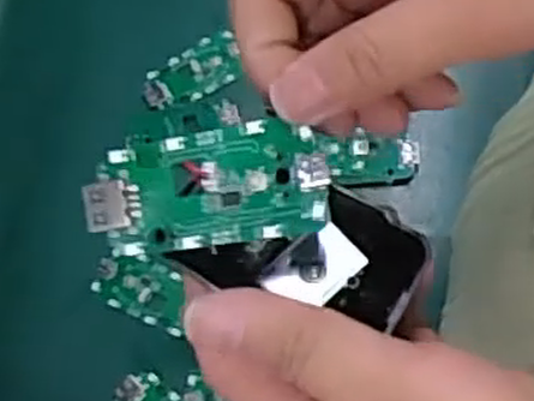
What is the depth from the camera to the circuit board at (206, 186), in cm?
24.2
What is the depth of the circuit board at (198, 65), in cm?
53.5
